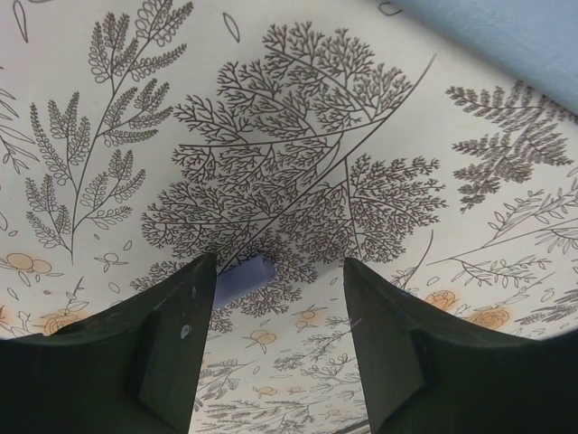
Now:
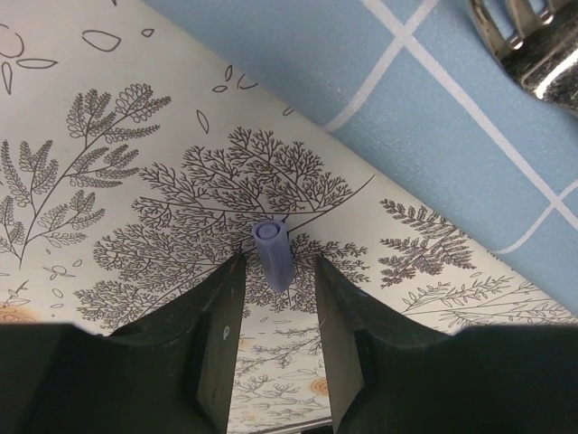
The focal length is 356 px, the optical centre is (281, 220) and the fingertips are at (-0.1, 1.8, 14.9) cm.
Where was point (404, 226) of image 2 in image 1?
[478, 120]
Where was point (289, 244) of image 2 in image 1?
[349, 173]
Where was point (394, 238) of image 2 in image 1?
[468, 139]
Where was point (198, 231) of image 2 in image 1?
[246, 176]
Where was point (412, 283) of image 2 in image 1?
[497, 199]
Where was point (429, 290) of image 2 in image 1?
[519, 205]
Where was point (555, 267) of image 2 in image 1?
out of view
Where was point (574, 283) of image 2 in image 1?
out of view
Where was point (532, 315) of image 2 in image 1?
out of view
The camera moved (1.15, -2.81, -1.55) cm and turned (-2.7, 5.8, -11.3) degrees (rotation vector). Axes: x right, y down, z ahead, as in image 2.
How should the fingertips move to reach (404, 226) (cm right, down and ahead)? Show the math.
Match in image 1: (478, 120)
Lens distortion: small
Without the rotation = (478, 120) rotated by (2.7, -5.8, 11.3) degrees = (452, 143)
Parallax in y = 143 - 226 = -83 px
Pixels from centre = 143 - 220 = -77 px
Depth = (focal length * move down - pixels from centre * move ahead) / parallax = (356 * (-2.81) - (-77) * (-1.55)) / (-83) = (-1000.36 - 119.35) / (-83) = -1119.71 / (-83) = 13.5 cm
Right of the camera = (x - centre x) * depth / focal length = (404 - 281) * 13.5 / 356 = 4.7 cm
Down from the camera = (y - centre y) * depth / focal length = (226 - 220) * 13.5 / 356 = 0.2 cm
Offset = (right, down, depth) - fingertips = (4.7, 0.2, 13.5) - (-0.1, 1.8, 14.9) = (4.8, -1.6, -1.4) cm
Would closing now pinch that exact spot? no
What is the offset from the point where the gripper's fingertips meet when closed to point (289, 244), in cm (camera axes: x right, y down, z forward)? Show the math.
Match in image 1: (349, 173)
Lens distortion: small
Without the rotation = (349, 173) rotated by (2.7, -5.8, 11.3) degrees = (322, 167)
Parallax in y = 167 - 244 = -77 px
Pixels from centre = 167 - 220 = -53 px
Depth = (focal length * move down - pixels from centre * move ahead) / parallax = (356 * (-2.81) - (-53) * (-1.55)) / (-77) = (-1000.36 - 82.15) / (-77) = -1082.51 / (-77) = 14.1 cm
Right of the camera = (x - centre x) * depth / focal length = (289 - 281) * 14.1 / 356 = 0.3 cm
Down from the camera = (y - centre y) * depth / focal length = (244 - 220) * 14.1 / 356 = 1.0 cm
Offset = (right, down, depth) - fingertips = (0.3, 1.0, 14.1) - (-0.1, 1.8, 14.9) = (0.4, -0.8, -0.8) cm
Would closing now pinch that exact spot? maybe
